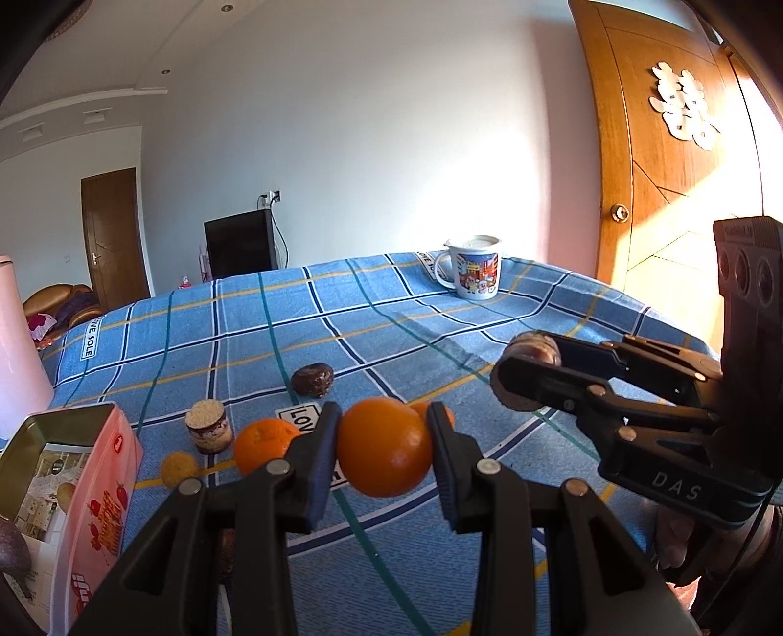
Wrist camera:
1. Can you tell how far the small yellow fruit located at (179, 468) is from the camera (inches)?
5.7 in
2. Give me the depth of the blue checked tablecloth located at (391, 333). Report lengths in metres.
0.369 m
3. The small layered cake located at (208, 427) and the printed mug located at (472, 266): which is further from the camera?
The printed mug
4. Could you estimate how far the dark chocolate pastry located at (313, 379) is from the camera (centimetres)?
24.4 cm
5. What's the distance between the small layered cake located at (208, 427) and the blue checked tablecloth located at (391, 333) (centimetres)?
24.3 cm
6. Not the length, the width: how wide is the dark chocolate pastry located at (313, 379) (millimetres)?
37 mm
